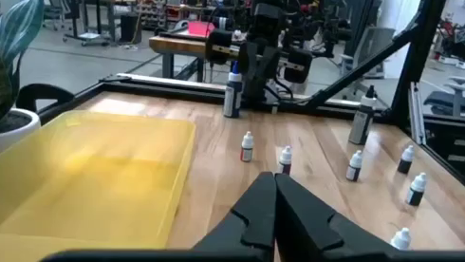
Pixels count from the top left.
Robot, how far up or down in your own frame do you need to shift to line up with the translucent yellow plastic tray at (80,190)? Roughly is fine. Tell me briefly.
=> Approximately 13 centimeters down.
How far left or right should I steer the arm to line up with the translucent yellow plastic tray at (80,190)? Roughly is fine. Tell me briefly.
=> That's 22 centimeters left.
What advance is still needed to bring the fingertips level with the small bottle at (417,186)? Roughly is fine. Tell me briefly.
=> About 28 centimeters along the axis.
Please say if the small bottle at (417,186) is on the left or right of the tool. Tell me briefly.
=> I'm going with right.
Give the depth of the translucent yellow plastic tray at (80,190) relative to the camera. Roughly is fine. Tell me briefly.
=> Its depth is about 37 centimeters.
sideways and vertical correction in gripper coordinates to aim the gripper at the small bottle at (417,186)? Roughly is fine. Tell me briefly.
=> Shift 22 centimeters right and 15 centimeters down.
